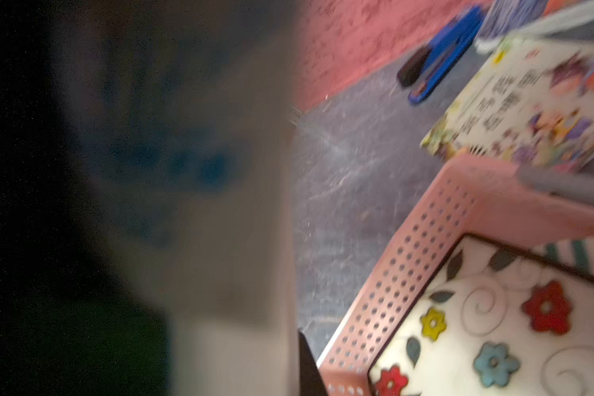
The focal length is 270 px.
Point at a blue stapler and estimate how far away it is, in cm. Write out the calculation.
Pixel: (432, 60)
Opposite edges: (430, 40), (455, 62)
Size in the image = sqrt((455 - 430)^2 + (62 - 40)^2) = 33 px
Real size ≈ 5.6 cm
Depth = focal length * real size / size in the image = 270 * 5.6 / 33 = 45.8 cm
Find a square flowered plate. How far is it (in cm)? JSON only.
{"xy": [522, 351], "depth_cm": 20.2}
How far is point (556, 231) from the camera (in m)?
0.251
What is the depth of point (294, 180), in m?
0.744
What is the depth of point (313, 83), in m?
0.801
